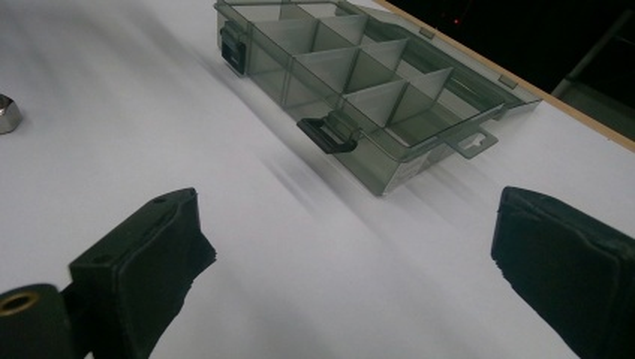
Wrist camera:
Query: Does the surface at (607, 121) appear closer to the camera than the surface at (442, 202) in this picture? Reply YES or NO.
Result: NO.
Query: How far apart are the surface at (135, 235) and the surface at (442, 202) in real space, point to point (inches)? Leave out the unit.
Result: 7.3
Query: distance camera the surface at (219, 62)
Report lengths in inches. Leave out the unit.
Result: 10.3
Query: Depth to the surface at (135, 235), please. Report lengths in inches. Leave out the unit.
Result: 2.5
